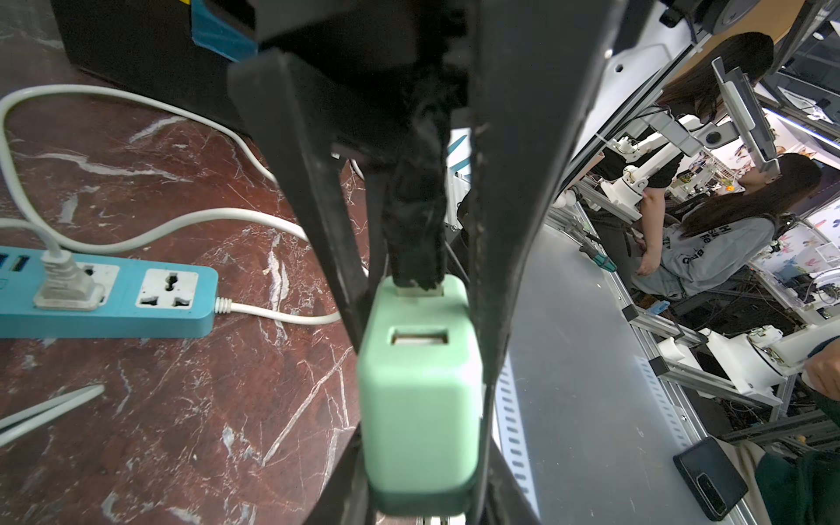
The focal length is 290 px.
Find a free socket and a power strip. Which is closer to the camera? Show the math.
Free socket: at (169, 288), depth ≈ 24.1 cm
Power strip: at (113, 314), depth ≈ 20.9 cm
Compare the depths: 20.9 < 24.1
Closer to the camera: power strip
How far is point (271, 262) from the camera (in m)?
0.328
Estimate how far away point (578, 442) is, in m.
0.384
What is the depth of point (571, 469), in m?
0.355
